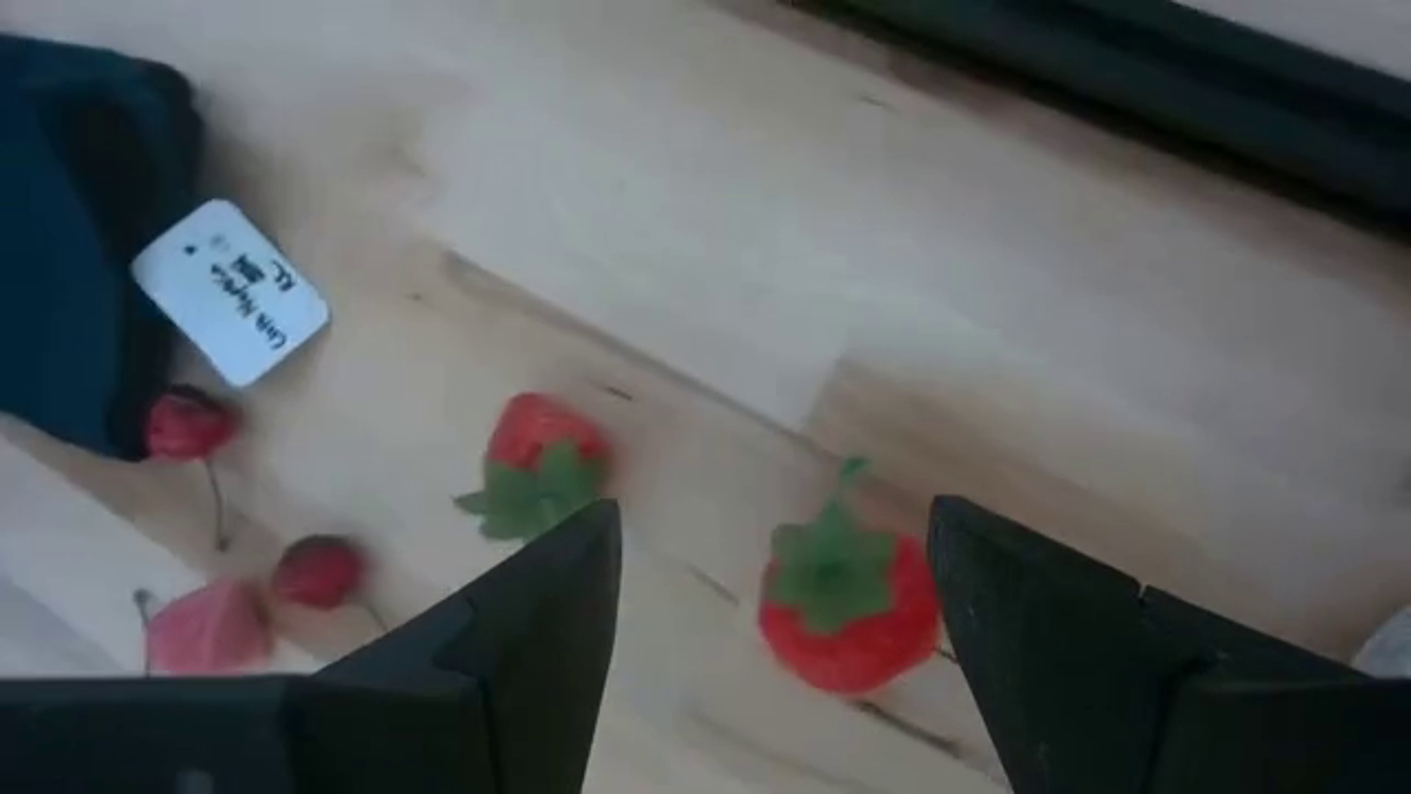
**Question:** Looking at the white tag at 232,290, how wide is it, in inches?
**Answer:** roughly 2.0 in

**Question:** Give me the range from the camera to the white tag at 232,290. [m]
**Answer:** That's 0.211 m.

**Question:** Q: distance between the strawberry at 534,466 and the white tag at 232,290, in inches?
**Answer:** About 4.8 in apart.

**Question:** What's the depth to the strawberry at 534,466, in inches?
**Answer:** The depth is 6.5 in.

